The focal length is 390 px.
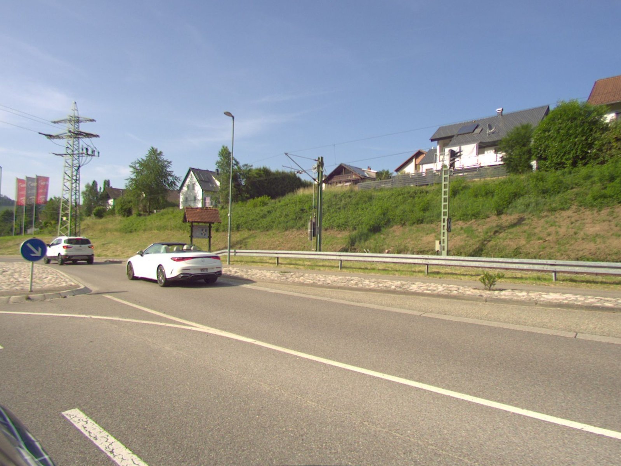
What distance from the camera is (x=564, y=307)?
8207 mm

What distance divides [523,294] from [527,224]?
16895 mm

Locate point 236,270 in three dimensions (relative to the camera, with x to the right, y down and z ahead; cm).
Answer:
(-224, 111, 1180)

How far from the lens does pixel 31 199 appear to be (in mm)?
46944

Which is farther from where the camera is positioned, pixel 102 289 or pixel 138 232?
pixel 138 232

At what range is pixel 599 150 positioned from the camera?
82.7ft

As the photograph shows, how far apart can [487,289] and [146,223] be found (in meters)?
69.8

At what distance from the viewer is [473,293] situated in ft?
30.5

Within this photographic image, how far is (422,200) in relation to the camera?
32081 mm

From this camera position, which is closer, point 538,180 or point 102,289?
point 102,289

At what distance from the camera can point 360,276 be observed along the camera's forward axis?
13948 millimetres

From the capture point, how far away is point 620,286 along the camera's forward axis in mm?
10379

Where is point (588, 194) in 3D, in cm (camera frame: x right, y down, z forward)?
(1684, -226, 2308)

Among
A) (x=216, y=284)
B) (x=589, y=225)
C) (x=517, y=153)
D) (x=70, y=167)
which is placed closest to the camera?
(x=216, y=284)

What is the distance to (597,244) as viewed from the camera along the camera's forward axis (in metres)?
19.6

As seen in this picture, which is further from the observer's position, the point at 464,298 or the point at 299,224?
the point at 299,224

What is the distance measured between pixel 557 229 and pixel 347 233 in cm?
1675

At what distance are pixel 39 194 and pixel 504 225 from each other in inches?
1932

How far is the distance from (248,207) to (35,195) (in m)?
24.6

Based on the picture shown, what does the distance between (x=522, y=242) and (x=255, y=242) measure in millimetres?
26238

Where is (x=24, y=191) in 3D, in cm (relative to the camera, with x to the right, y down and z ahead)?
(-3515, -500, 4832)

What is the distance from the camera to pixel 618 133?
24.5 metres

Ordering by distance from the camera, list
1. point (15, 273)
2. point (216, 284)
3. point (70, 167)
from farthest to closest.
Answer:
point (70, 167) → point (15, 273) → point (216, 284)
